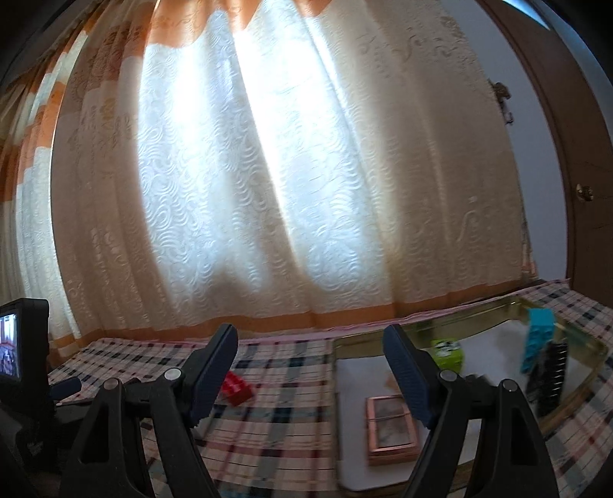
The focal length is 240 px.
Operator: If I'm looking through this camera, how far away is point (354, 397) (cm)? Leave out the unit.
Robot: 21.8
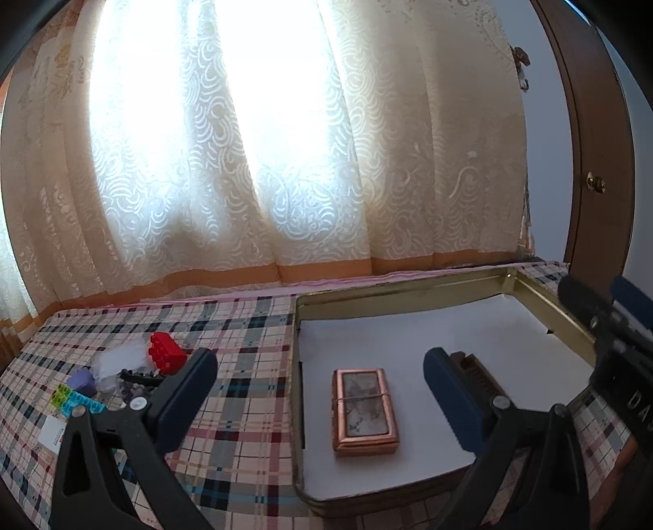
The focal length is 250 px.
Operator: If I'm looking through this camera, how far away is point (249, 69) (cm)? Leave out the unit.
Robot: 23.0
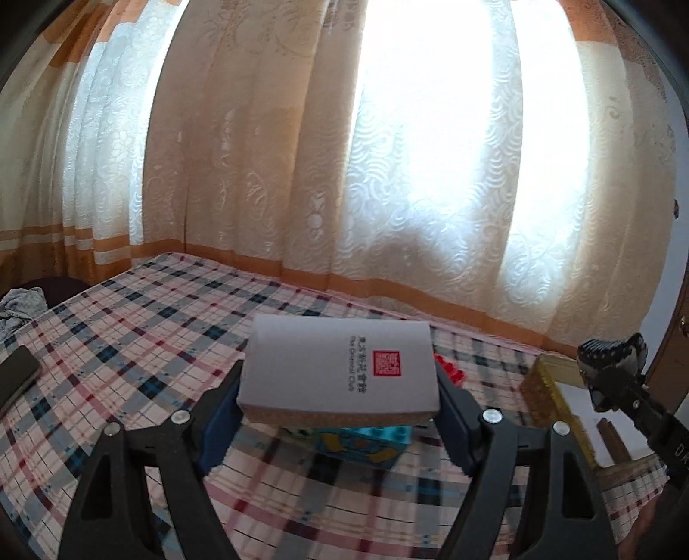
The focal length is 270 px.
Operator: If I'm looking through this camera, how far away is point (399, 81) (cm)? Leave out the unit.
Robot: 27.8
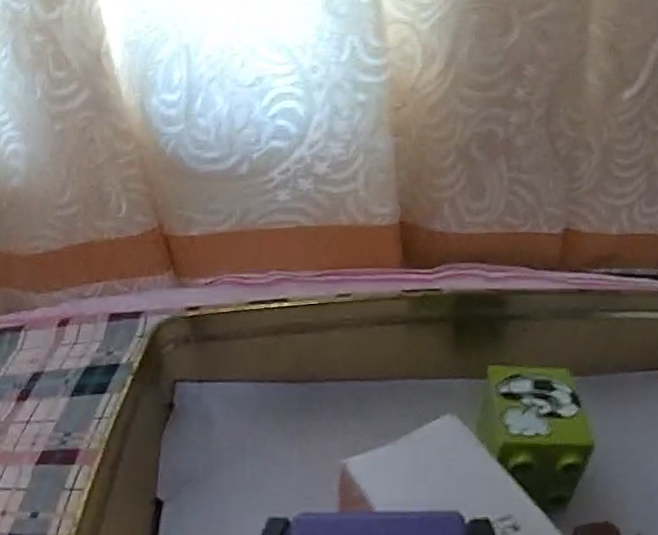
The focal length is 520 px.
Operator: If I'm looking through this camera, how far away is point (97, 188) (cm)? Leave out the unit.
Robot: 28.6
